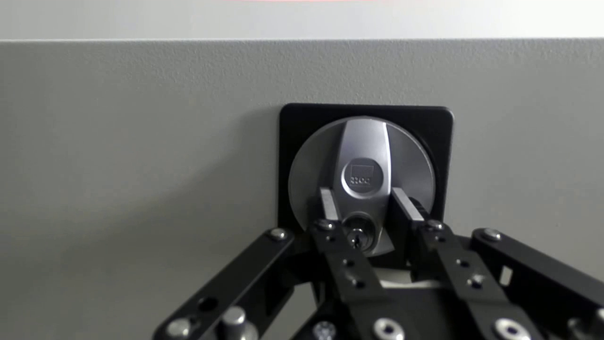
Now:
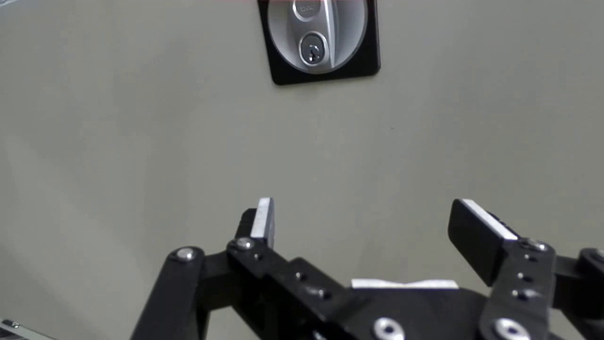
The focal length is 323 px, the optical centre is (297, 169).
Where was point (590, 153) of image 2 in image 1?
out of view
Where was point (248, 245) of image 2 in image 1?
on the gripper
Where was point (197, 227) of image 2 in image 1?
out of view
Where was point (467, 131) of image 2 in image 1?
out of view
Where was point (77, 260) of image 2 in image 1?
out of view
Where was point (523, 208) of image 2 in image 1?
out of view
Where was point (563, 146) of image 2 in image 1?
out of view
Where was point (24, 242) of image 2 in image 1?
out of view
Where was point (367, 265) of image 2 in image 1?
out of view
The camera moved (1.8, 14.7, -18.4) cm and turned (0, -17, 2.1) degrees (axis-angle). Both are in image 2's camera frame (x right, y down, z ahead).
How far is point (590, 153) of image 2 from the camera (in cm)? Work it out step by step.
In image 1: out of view, so can't triangulate
Depth ≈ 22.5 cm
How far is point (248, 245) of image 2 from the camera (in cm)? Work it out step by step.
In image 1: it moves with the camera, so can't triangulate
Depth ≈ 11.4 cm
